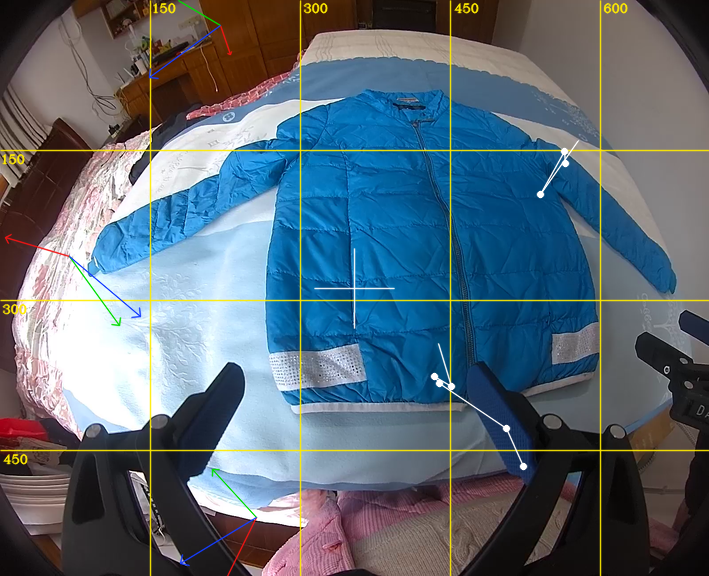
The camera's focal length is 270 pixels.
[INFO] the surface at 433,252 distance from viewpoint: 0.294 meters
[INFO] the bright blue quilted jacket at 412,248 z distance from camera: 0.298 meters
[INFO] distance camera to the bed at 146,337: 0.305 meters
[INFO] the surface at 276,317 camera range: 0.272 meters
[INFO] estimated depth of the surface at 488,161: 0.366 meters
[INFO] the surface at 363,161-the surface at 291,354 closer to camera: the surface at 291,354
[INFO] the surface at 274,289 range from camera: 0.285 meters
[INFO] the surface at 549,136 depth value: 0.442 meters
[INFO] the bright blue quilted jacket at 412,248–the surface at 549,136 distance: 0.517 meters
